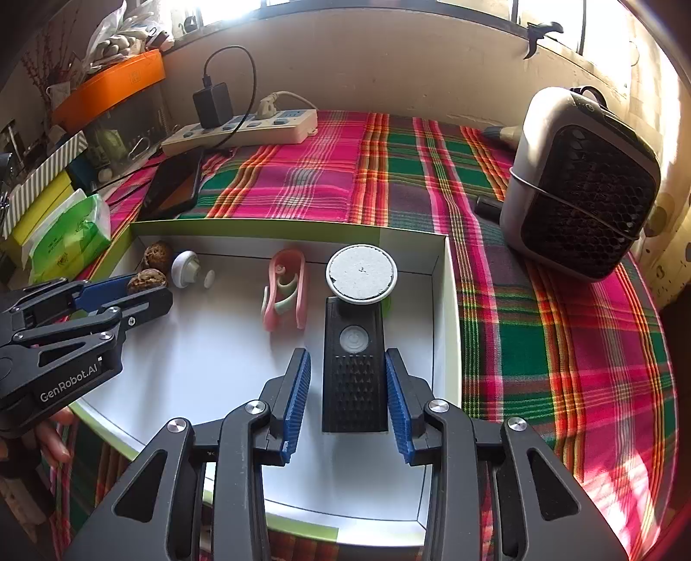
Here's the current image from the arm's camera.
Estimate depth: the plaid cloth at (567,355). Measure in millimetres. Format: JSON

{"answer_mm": 123}

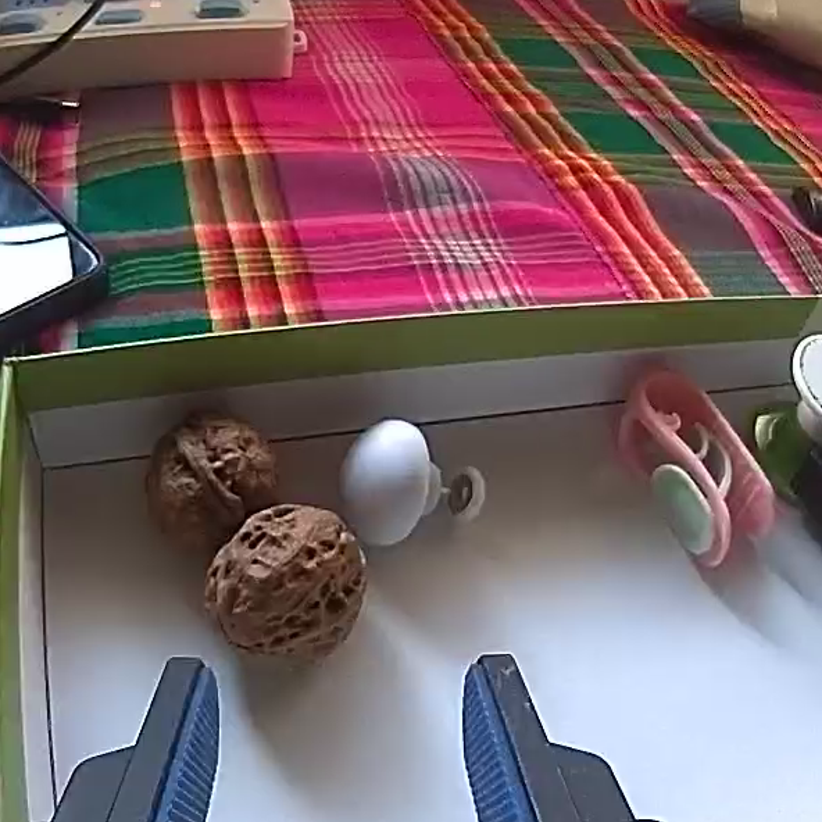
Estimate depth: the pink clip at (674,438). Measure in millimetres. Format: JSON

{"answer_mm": 185}

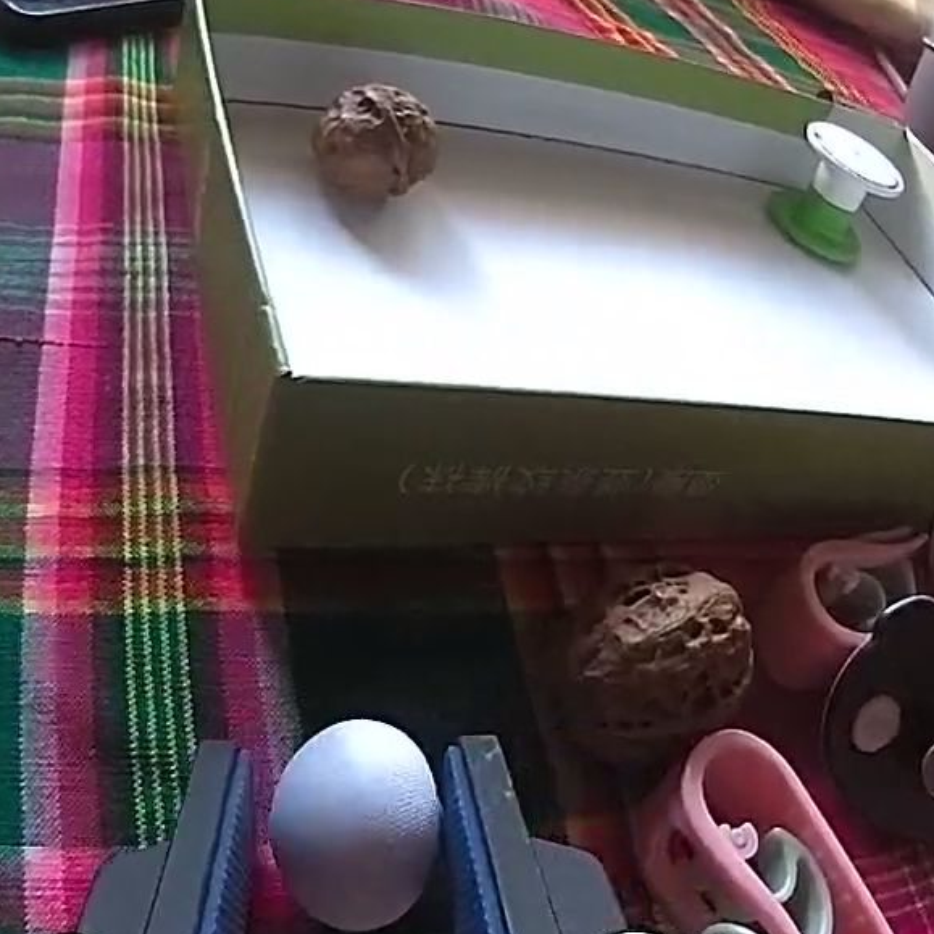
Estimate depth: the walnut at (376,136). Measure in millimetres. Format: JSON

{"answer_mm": 203}

